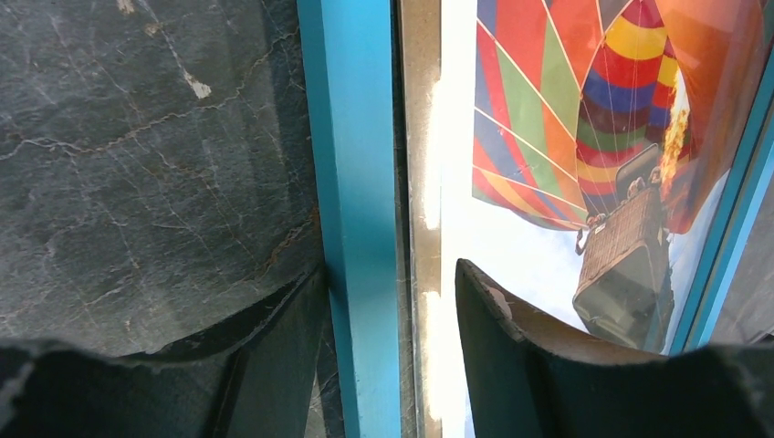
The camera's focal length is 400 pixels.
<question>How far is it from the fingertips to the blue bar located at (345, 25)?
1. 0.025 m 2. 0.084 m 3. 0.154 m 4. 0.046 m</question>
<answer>2</answer>
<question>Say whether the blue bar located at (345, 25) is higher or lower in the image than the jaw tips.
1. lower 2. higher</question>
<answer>2</answer>
